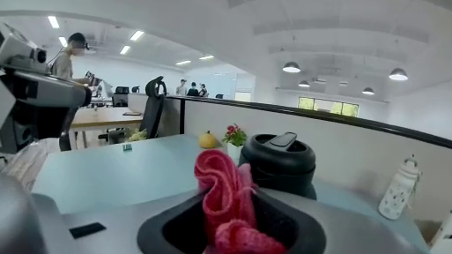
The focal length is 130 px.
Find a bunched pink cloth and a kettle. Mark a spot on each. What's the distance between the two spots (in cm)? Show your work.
Bunched pink cloth: at (228, 215), depth ≈ 7.7 cm
Kettle: at (280, 158), depth ≈ 12.6 cm
Offset across the image ≈ 5.5 cm
Depth offset = 12.6 − 7.7 = 4.9 cm
Total distance = √(offset across the image² + depth offset²) = √(5.5² + 4.9²) = 7.4 cm
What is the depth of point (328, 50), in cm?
379.0
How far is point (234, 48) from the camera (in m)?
3.918
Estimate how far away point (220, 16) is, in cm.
304.4
